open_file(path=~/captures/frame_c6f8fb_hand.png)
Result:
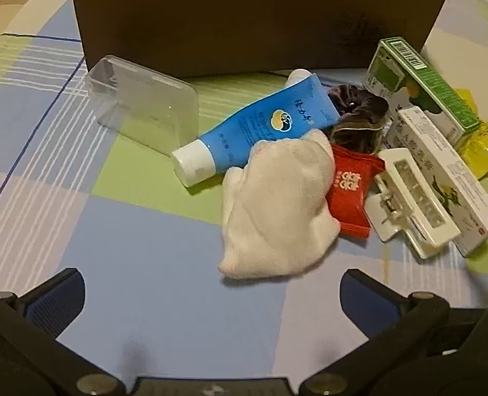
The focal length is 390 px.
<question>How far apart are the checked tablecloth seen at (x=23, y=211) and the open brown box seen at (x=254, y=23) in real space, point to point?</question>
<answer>23.6 cm</answer>
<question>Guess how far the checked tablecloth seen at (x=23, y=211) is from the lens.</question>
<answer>25.2 cm</answer>
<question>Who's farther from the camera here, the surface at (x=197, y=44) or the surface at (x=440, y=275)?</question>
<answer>the surface at (x=197, y=44)</answer>
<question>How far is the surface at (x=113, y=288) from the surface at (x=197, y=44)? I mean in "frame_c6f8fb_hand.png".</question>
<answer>20.7 cm</answer>
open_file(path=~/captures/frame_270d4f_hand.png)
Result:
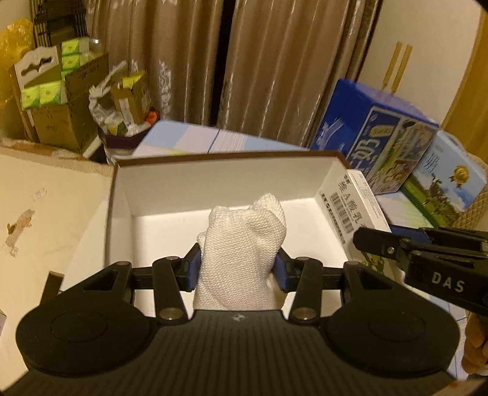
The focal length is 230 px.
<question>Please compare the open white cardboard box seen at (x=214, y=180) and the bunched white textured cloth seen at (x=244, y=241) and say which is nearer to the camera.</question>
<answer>the bunched white textured cloth</answer>
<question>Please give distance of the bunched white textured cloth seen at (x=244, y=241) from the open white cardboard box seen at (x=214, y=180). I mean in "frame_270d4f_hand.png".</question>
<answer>20.6 cm</answer>
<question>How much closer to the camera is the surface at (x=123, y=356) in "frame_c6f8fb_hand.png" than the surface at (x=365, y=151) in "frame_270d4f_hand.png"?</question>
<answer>13.8 cm</answer>
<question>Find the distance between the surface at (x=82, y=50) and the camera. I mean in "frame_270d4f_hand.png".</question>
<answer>78.1 cm</answer>
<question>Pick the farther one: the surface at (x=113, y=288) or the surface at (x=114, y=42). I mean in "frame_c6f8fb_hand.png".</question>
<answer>the surface at (x=114, y=42)</answer>
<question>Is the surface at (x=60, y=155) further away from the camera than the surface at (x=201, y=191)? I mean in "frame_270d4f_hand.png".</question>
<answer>yes</answer>
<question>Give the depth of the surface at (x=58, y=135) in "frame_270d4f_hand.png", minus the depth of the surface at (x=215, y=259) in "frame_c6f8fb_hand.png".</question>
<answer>50.9 cm</answer>
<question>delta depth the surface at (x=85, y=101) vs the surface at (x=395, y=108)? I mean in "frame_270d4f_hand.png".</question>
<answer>50.4 cm</answer>
